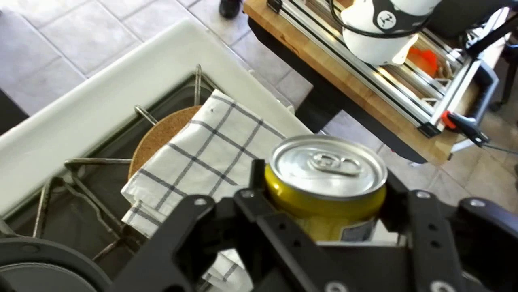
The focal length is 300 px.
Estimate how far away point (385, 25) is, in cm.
60.2
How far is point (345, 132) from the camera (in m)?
1.540
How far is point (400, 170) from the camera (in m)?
1.571
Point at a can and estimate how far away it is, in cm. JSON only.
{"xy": [326, 173], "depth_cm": 13.8}
